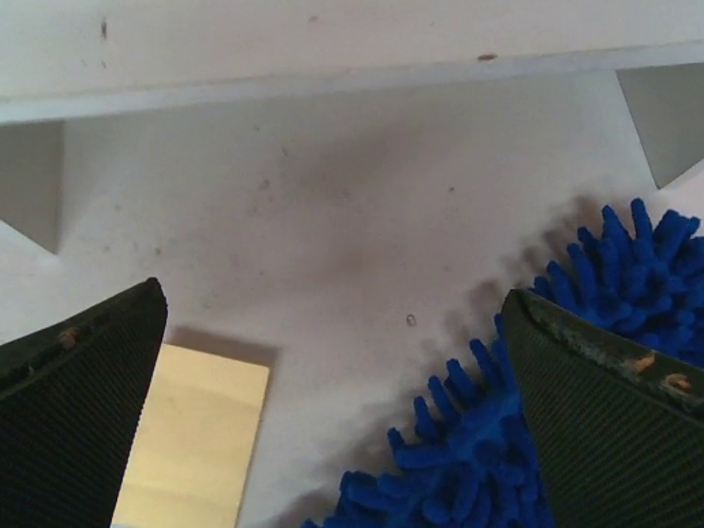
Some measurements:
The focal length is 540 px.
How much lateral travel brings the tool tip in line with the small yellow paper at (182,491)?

2.5 inches left

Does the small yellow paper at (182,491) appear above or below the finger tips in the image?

Below

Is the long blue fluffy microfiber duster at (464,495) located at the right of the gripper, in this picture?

Yep

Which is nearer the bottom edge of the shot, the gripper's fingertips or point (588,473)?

Point (588,473)

